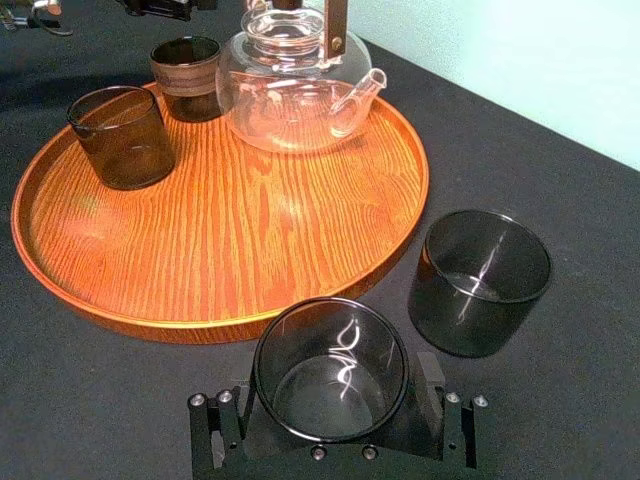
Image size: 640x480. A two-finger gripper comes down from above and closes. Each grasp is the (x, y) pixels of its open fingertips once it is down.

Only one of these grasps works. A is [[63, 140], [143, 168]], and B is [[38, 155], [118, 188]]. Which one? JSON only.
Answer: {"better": "A", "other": "slips"}

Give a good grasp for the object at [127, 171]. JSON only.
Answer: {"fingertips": [[70, 154], [178, 123]]}

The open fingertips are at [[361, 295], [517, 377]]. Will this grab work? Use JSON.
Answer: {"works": false, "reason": "slips"}

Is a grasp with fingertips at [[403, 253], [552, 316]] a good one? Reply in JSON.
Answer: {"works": true}

